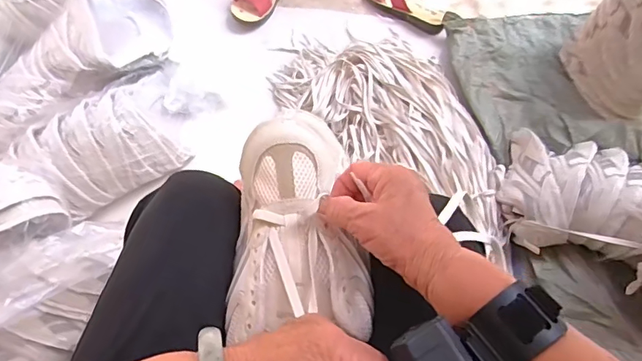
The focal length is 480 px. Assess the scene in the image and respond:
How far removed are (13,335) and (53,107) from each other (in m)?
0.353

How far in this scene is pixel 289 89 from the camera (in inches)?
37.49

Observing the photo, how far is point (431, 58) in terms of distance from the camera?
40.20 inches

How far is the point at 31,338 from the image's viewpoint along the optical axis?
66.2 centimetres

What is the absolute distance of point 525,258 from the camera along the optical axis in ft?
2.813

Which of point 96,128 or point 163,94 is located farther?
point 163,94

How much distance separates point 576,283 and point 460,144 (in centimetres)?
30.3

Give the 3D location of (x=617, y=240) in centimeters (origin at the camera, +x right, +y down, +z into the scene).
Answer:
(48.6, 9.8, 80.8)

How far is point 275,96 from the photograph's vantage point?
953 millimetres

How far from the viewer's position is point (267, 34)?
1052mm

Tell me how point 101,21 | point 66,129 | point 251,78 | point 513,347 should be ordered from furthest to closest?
1. point 251,78
2. point 101,21
3. point 66,129
4. point 513,347

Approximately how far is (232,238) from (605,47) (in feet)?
2.890

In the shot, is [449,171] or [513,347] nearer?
[513,347]

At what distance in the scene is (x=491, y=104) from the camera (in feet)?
3.117

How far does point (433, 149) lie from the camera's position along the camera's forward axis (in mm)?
846

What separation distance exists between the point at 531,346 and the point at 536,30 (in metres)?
0.989

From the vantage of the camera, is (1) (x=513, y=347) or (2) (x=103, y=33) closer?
(1) (x=513, y=347)

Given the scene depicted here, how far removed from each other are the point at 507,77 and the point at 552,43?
0.169 metres

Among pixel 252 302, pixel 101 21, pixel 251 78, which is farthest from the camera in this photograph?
pixel 251 78

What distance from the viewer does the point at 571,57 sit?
40.85 inches

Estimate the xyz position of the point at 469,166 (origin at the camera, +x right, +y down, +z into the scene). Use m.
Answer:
(0.258, -0.024, 0.840)

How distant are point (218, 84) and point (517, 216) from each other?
599 millimetres

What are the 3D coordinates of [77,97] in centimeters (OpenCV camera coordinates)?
(-40.4, -13.8, 77.2)
